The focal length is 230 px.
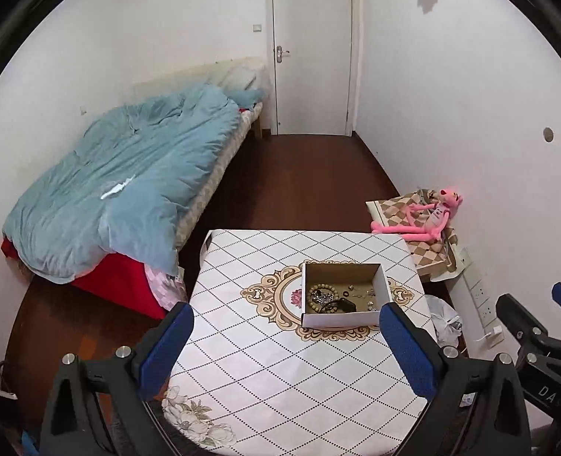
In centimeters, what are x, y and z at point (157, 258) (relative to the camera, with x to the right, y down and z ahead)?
(-31.9, 7.6, 52.7)

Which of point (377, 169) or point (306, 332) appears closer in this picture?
point (306, 332)

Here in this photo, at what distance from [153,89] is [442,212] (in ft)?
9.153

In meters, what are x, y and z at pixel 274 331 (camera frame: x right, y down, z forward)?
(-0.014, 0.210, 0.428)

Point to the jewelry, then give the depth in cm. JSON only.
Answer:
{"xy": [334, 295], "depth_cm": 48.3}

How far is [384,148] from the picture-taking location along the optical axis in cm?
159.6

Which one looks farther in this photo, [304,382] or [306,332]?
[306,332]

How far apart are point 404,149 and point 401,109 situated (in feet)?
0.927

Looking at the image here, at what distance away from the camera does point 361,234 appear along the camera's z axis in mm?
624

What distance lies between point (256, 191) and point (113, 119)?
1.525m

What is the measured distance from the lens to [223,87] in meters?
1.904

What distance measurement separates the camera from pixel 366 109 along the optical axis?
6.177ft

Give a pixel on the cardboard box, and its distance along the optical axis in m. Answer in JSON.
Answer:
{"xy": [341, 319], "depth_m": 0.398}

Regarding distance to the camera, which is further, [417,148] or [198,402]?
[417,148]

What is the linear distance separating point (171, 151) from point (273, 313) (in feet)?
2.469

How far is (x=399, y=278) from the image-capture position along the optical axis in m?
0.505

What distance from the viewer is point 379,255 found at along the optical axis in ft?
1.857

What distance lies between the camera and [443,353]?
60 mm

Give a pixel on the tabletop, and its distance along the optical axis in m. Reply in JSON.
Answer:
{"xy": [284, 375], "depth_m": 0.359}

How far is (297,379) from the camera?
35.1 cm
